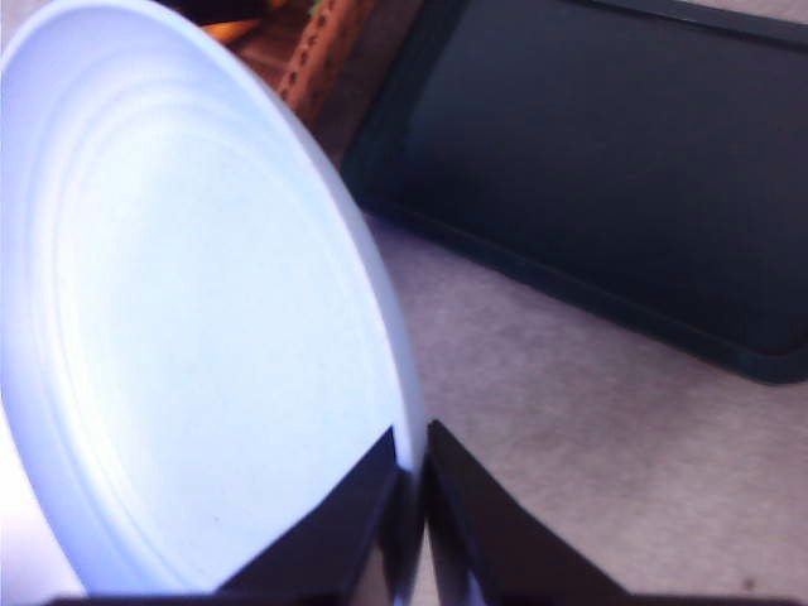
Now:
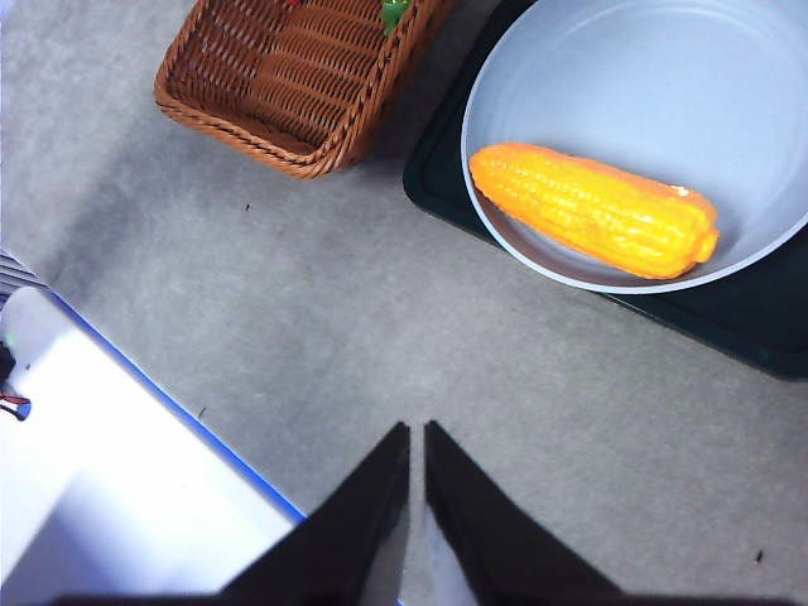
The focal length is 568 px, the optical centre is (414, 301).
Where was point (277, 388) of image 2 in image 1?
hidden
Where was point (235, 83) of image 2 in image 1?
hidden
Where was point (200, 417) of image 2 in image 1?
hidden
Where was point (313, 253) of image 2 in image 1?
hidden
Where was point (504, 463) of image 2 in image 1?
hidden
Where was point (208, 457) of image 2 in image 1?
hidden
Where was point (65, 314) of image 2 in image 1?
out of view
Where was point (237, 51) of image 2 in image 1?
hidden
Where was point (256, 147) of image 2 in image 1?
hidden
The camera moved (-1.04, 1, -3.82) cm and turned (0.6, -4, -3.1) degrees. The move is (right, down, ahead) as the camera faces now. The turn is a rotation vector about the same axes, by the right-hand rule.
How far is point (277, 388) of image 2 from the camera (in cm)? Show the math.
In image 1: hidden, so can't triangulate
Depth by eye ~ 38.9 cm
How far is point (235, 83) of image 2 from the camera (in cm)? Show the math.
In image 1: hidden, so can't triangulate
Depth by eye ~ 45.6 cm
